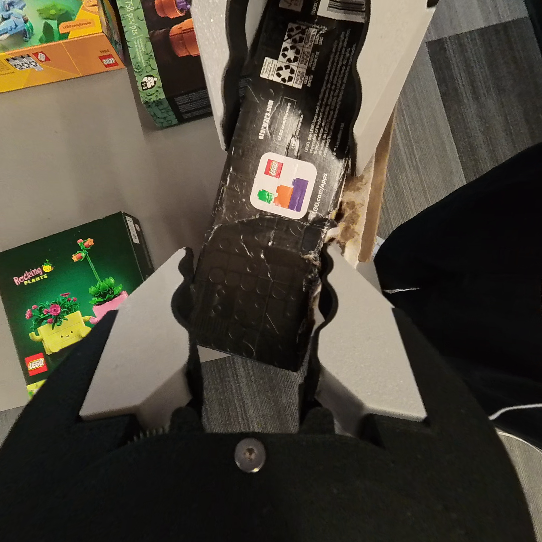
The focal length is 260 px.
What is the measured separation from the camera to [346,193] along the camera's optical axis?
0.478 ft

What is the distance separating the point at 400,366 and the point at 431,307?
34.6 centimetres

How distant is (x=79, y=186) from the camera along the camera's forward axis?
1.272 feet

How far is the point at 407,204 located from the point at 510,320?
3.172ft

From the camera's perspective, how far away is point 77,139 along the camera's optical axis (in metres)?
0.391

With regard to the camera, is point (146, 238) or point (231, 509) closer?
point (231, 509)

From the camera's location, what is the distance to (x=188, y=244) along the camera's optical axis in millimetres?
389

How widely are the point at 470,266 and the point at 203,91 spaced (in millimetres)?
399

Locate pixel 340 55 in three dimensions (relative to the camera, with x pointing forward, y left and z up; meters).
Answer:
(0.135, -0.035, 0.109)

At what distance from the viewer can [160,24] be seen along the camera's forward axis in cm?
34.1

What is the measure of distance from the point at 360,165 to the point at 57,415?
0.151 m

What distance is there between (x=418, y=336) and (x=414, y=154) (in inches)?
50.37

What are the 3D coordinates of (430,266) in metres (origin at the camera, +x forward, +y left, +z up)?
(0.394, -0.229, 0.007)

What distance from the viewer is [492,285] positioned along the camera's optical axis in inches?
11.14

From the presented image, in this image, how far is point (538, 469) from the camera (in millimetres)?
1066

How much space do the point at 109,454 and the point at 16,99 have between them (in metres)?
0.586

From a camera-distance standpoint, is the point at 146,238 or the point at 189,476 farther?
the point at 146,238

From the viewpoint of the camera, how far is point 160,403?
2.53 inches

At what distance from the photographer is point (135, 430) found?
0.060 m

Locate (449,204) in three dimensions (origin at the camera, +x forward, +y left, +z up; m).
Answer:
(0.400, -0.260, 0.098)
